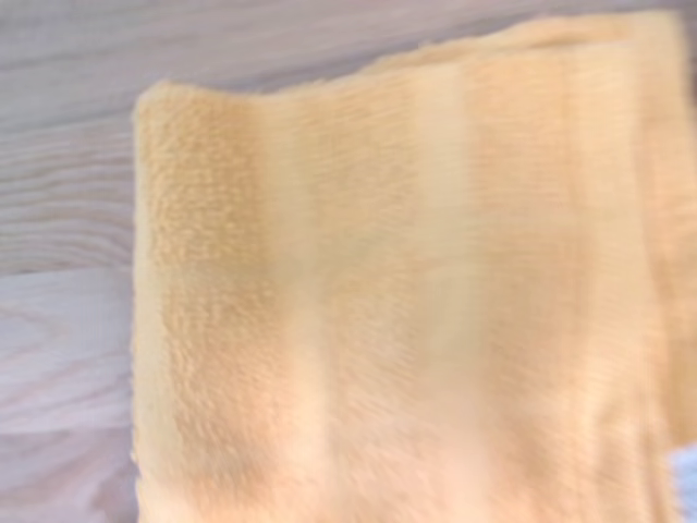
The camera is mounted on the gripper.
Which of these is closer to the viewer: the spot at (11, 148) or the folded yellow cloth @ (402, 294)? folded yellow cloth @ (402, 294)
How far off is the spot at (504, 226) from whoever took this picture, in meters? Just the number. 0.194
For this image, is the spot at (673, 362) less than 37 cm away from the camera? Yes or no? yes
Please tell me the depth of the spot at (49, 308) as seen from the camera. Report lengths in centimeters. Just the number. 21.5
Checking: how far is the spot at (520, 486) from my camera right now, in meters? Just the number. 0.183
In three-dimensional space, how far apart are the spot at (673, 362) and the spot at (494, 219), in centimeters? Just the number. 6.5
